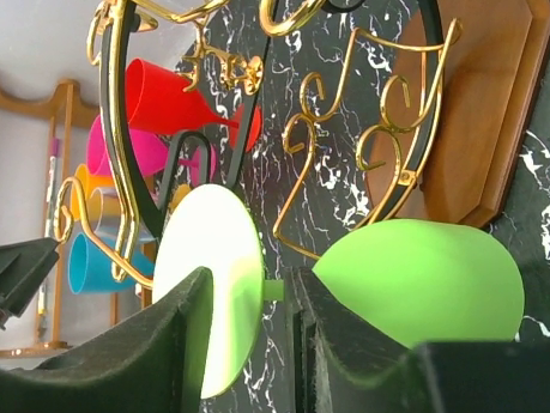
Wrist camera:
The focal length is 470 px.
- Tell me whether pixel (433,327) is closer to the camera than pixel (382,194).
= Yes
- quick q: pixel (493,146) farther from cam than pixel (89,22)?
= No
- How far back from the lens is pixel (179,223)? I need it in centimetres.
= 18.4
- How far from the camera would you say pixel (460,184) is? I need it in centimetres.
= 37.0
- Camera-to-pixel (461,117) range? I need it in centimetres.
= 37.5
